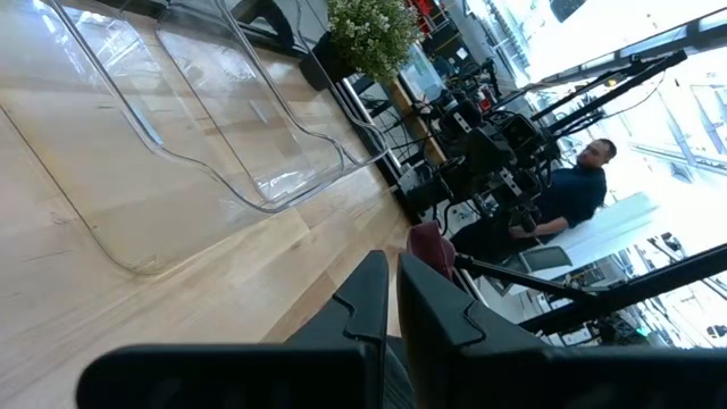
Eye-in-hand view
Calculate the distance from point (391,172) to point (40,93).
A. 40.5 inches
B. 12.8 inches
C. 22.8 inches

C

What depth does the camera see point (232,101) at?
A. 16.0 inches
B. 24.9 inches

A

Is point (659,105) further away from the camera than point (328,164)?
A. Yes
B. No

A

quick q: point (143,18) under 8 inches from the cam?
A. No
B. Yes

A

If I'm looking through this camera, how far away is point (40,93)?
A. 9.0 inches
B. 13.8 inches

A

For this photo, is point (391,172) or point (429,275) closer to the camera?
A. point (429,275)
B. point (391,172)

A

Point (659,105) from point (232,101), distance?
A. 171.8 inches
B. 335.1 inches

A

